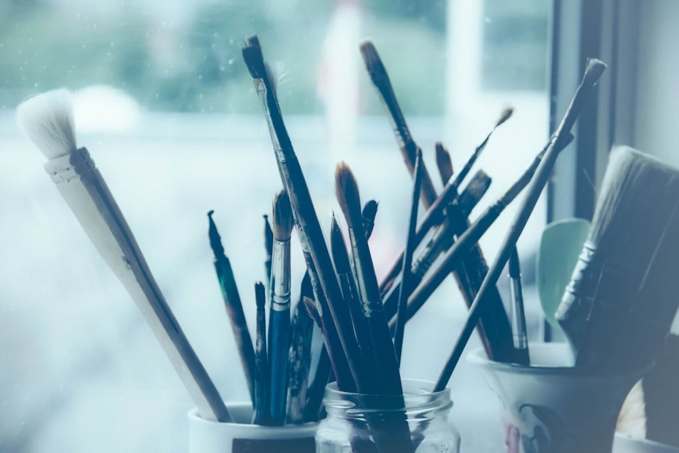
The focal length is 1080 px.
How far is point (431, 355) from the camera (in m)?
0.794
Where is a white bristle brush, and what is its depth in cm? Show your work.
Pixel: (112, 236)
Endpoints: (33, 97), (221, 420)
Size in pixels = √((221 - 33)² + (420 - 97)²) = 374 px
Physical size ≈ 20.5 cm
Depth = focal length × physical size / size in pixels = 1080 × 20.5 / 374 = 59.2 cm
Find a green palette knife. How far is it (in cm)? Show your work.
Pixel: (559, 261)
Endpoints: (545, 318), (570, 219)
Size in pixels = √((570 - 545)² + (318 - 219)²) = 102 px
Physical size ≈ 6.8 cm
Depth = focal length × physical size / size in pixels = 1080 × 6.8 / 102 = 72.0 cm
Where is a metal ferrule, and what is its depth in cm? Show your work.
Pixel: (362, 286)
Endpoints: (349, 228), (371, 315)
Size in pixels = √((371 - 349)² + (315 - 228)²) = 90 px
Physical size ≈ 4.9 cm
Depth = focal length × physical size / size in pixels = 1080 × 4.9 / 90 = 58.8 cm
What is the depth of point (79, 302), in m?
0.705
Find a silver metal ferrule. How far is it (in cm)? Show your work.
Pixel: (518, 315)
Endpoints: (515, 278), (521, 348)
Size in pixels = √((521 - 515)² + (348 - 278)²) = 70 px
Physical size ≈ 4.4 cm
Depth = focal length × physical size / size in pixels = 1080 × 4.4 / 70 = 67.9 cm
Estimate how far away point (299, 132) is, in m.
0.761
